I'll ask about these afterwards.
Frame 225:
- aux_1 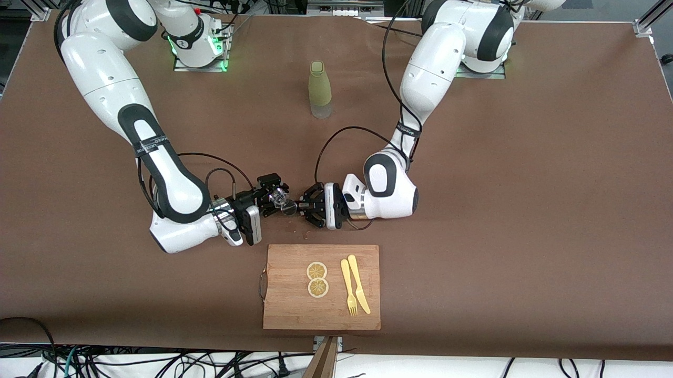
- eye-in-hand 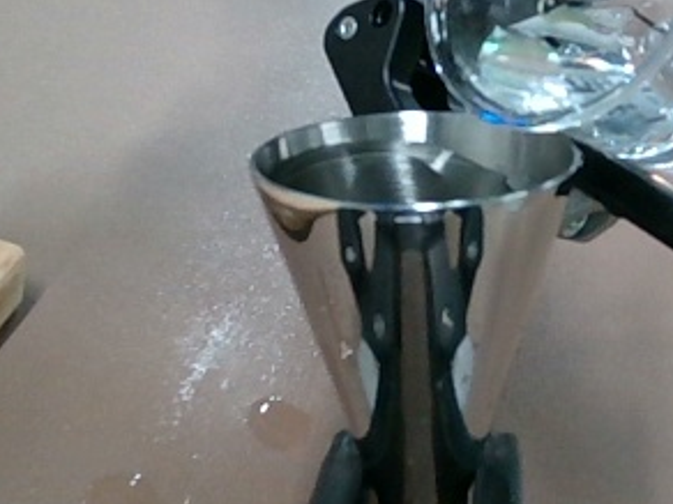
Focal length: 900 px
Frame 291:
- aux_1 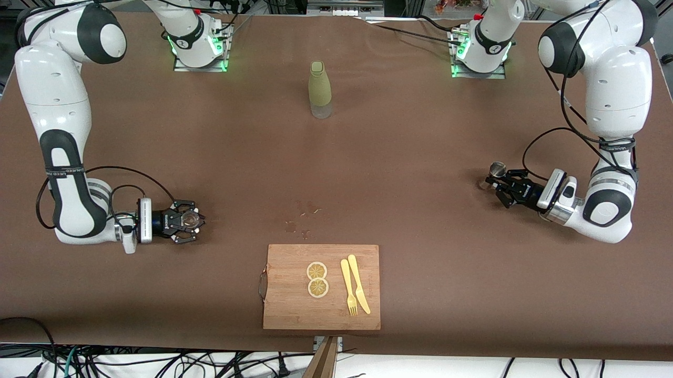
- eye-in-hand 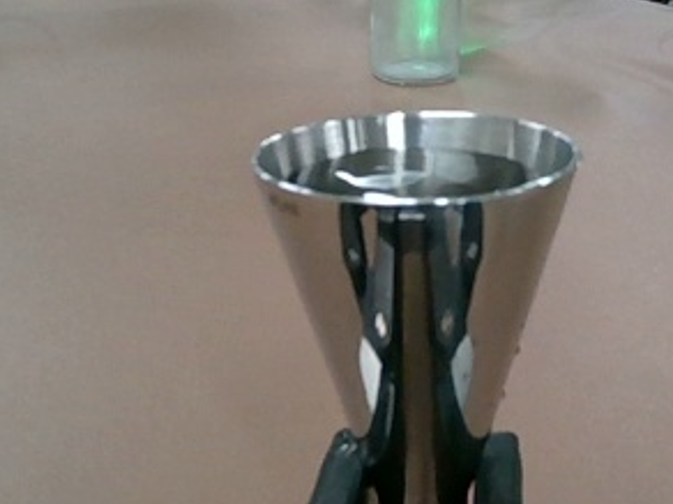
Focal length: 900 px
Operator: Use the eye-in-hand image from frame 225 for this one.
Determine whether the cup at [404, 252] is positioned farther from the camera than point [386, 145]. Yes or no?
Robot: No
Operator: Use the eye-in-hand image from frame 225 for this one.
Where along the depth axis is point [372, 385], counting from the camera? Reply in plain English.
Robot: Approximately 12.6 cm.
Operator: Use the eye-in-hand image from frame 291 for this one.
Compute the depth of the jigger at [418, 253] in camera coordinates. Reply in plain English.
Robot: Its depth is about 10.8 cm.
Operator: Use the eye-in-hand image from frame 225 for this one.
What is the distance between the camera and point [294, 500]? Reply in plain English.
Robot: Close to 23.4 cm.
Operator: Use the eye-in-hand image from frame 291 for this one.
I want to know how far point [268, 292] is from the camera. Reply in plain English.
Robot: Its depth is about 39.8 cm.
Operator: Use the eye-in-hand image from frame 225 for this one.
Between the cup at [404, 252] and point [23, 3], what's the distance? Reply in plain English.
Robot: My estimate is 34.0 cm.
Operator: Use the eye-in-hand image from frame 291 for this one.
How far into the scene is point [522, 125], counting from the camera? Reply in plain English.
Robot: The camera is 13.5 cm from point [522, 125].
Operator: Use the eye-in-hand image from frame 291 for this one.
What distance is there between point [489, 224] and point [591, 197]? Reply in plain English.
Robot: Straight line: 39.3 cm.
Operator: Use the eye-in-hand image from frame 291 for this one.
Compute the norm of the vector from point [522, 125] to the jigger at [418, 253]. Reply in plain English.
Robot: Around 3.9 cm, point to point.
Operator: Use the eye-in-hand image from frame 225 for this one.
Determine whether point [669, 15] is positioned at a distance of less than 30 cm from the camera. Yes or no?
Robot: Yes
